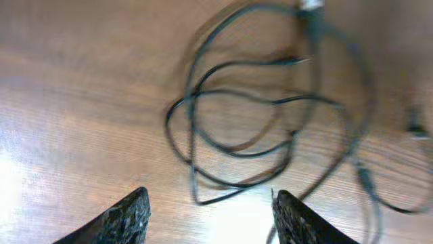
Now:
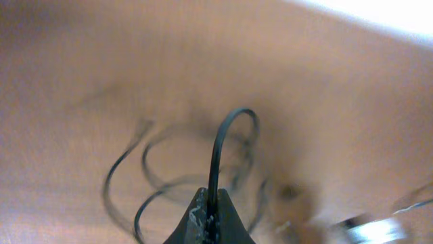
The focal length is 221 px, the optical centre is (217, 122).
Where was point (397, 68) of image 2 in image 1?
out of view
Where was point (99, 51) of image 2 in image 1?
out of view
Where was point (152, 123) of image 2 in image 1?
out of view
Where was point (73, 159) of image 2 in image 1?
[87, 9]
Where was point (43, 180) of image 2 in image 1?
[37, 37]
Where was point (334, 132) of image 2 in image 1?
out of view
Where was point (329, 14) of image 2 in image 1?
out of view
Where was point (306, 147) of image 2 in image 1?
out of view
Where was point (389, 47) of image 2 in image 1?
out of view
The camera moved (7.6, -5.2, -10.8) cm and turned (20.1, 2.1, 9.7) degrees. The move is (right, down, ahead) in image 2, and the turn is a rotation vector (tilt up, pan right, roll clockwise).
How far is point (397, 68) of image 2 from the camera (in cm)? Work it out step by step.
Same point in image 1: out of view, so can't triangulate
Depth by eye ≈ 44.4 cm
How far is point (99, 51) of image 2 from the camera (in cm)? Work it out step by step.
Same point in image 1: out of view, so can't triangulate
Depth by eye ≈ 30.4 cm
